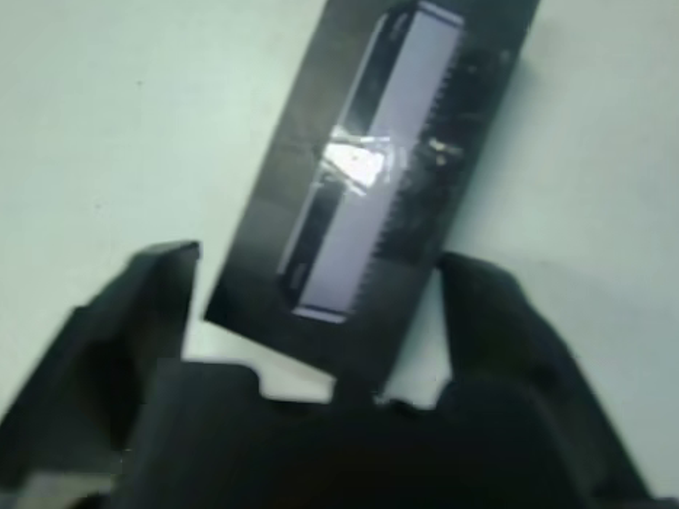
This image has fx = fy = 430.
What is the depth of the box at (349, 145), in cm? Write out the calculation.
Real span ≈ 5.2 cm
Edge pixels: (281, 118), (462, 191)
Apparent span = √((462 − 281)² + (191 − 118)²) = 195 px
Distance = focal length × real span / apparent span = 430 × 5.2 / 195 = 11.5 cm
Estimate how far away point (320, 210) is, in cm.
11.2
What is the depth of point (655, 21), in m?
0.126
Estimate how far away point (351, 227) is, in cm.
11.1
